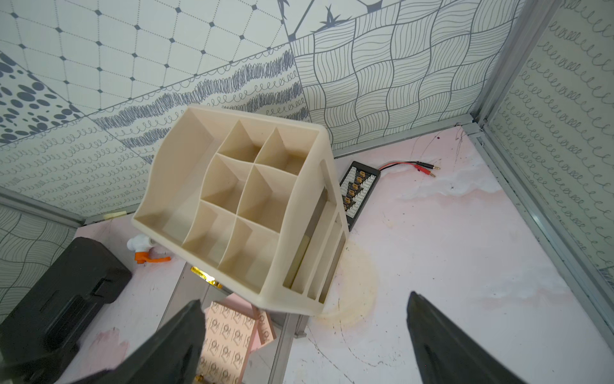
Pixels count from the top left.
**How far away from the fingertips is the black connector board near (358, 188)? Tell me briefly.**
39.5 cm.

